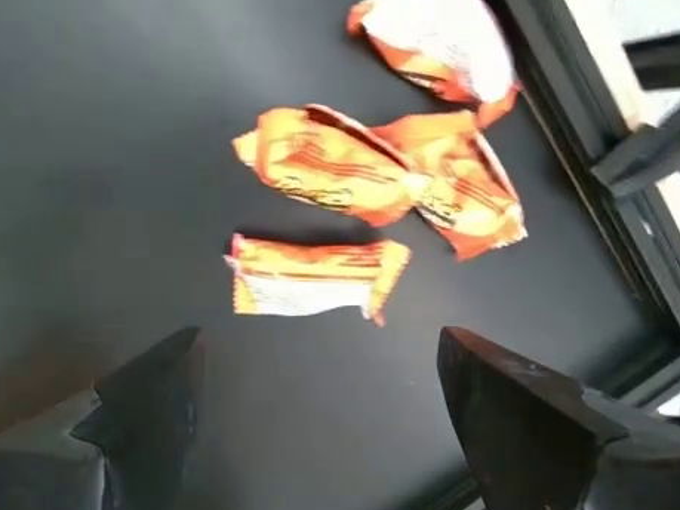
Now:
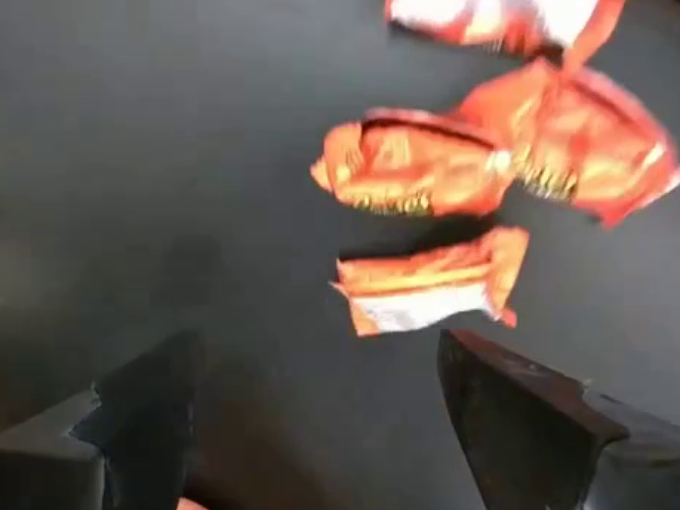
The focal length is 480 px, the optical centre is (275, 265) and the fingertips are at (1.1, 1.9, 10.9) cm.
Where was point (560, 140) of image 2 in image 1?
[452, 179]
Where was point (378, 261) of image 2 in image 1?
[279, 245]
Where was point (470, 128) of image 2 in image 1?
[394, 147]
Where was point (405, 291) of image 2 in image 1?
[299, 278]
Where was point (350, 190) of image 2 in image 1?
[279, 169]
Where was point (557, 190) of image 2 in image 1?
[443, 218]
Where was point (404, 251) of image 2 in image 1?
[300, 241]
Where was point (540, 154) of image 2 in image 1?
[437, 186]
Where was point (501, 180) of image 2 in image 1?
[407, 198]
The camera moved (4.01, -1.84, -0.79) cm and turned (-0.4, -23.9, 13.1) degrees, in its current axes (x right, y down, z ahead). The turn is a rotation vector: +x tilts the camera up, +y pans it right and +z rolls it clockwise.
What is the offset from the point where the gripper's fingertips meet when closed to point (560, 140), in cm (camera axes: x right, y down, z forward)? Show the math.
Match in image 1: (452, 179)
Lens distortion: small
Corrected for the turn = (452, 179) rotated by (0.4, 23.9, -13.1) degrees = (703, 73)
Shift in x = 703 - 560 = 143 px
Pixels from centre = 703 - 275 = 428 px
Depth = (focal length * move right - pixels from centre * move ahead) / shift = (480 * 4.01 - 428 * (-0.79)) / 143 = (1924.8 - (-338.12)) / 143 = 2262.92 / 143 = 15.8 cm
Right of the camera = (x - centre x) * depth / focal length = (560 - 275) * 15.8 / 480 = 9.4 cm
Down from the camera = (y - centre y) * depth / focal length = (140 - 265) * 15.8 / 480 = -4.1 cm
Offset = (right, down, depth) - fingertips = (9.4, -4.1, 15.8) - (1.1, 1.9, 10.9) = (8.3, -6.0, 4.9) cm
Between the fingers? no
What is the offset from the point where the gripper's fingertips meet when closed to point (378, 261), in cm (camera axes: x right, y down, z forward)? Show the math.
Match in image 1: (279, 245)
Lens distortion: small
Corrected for the turn = (279, 245) rotated by (0.4, 23.9, -13.1) degrees = (485, 215)
Shift in x = 485 - 378 = 107 px
Pixels from centre = 485 - 275 = 210 px
Depth = (focal length * move right - pixels from centre * move ahead) / shift = (480 * 4.01 - 210 * (-0.79)) / 107 = (1924.8 - (-165.9)) / 107 = 2090.7 / 107 = 19.5 cm
Right of the camera = (x - centre x) * depth / focal length = (378 - 275) * 19.5 / 480 = 4.2 cm
Down from the camera = (y - centre y) * depth / focal length = (261 - 265) * 19.5 / 480 = -0.2 cm
Offset = (right, down, depth) - fingertips = (4.2, -0.2, 19.5) - (1.1, 1.9, 10.9) = (3.1, -2.1, 8.6) cm
Between the fingers? no
